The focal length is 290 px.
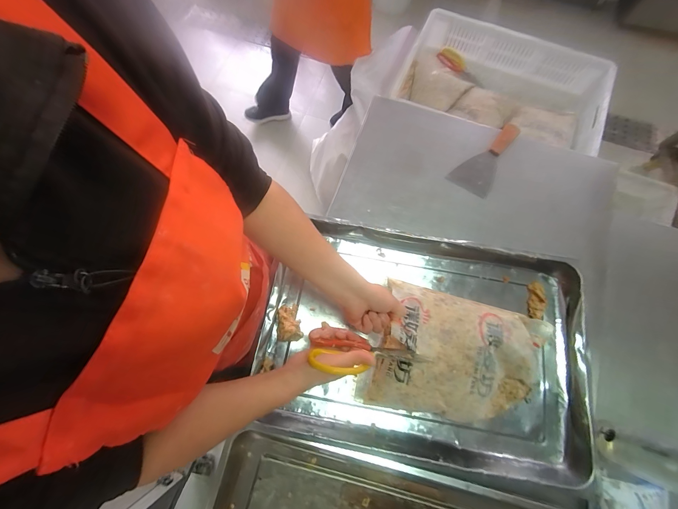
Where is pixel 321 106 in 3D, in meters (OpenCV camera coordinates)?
(-0.102, -0.882, 1.752)

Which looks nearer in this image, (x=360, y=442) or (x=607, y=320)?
(x=360, y=442)

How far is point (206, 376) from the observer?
31.9 centimetres

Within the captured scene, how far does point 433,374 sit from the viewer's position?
46.4 centimetres

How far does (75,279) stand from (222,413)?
0.845 ft

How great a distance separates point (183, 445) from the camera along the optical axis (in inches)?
12.81

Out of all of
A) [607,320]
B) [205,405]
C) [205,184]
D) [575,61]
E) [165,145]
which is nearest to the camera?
[165,145]

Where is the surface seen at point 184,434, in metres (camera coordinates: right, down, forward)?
(-0.174, 0.202, 0.331)

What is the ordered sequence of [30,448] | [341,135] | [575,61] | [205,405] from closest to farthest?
[30,448], [205,405], [575,61], [341,135]

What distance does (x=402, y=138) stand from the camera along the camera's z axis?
0.694m

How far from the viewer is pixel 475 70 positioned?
3.449 feet

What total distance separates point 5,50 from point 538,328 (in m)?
0.649

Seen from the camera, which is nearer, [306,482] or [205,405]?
[205,405]

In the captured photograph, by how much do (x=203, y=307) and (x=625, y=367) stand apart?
831mm

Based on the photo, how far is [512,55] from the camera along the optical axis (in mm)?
930

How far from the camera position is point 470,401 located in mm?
468

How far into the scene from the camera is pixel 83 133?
164 mm

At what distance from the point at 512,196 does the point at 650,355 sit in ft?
1.399

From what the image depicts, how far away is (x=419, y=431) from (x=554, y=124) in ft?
3.053

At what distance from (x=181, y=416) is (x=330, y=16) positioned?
1287 millimetres

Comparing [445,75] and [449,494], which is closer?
[449,494]

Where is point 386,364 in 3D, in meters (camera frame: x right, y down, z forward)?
(0.079, 0.183, 0.487)

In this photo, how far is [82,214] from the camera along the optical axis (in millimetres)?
171
